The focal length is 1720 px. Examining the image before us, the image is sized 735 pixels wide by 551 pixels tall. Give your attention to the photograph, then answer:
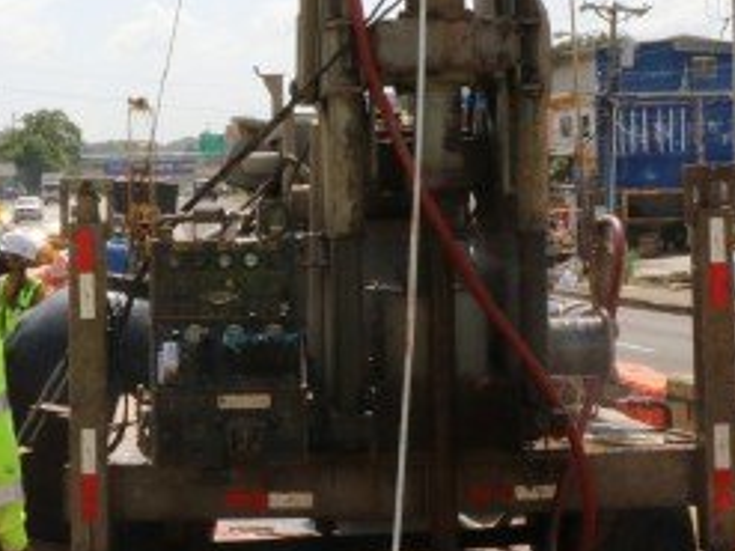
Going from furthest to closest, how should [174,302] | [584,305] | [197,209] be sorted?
[197,209] > [584,305] > [174,302]

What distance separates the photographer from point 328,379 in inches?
249

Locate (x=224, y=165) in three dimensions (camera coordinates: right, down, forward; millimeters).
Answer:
(-578, -445, 6934)

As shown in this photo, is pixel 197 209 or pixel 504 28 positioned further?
pixel 197 209

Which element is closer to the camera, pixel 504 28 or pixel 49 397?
pixel 504 28

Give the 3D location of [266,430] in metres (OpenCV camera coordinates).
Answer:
(-0.34, 0.52, 5.82)

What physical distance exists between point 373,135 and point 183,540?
173 centimetres

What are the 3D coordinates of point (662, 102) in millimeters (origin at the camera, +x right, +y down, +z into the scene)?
(10799, -6396, 64803)

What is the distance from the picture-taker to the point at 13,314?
32.3 ft

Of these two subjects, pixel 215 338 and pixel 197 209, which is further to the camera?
pixel 197 209

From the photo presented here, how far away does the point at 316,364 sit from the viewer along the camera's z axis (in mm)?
6442

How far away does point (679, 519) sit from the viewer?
6855mm

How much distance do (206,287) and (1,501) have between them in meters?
1.24

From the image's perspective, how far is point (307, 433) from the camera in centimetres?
609

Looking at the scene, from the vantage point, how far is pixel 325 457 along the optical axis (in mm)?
6040

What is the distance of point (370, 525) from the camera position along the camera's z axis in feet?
22.4

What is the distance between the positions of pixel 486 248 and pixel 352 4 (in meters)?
1.10

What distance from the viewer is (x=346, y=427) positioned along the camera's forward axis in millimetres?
6201

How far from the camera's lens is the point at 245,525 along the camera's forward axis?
9714 mm

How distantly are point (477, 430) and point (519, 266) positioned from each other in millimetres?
615

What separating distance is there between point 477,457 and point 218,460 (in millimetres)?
949

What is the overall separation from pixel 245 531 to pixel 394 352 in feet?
12.3

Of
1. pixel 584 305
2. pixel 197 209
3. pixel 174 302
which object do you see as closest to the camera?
pixel 174 302
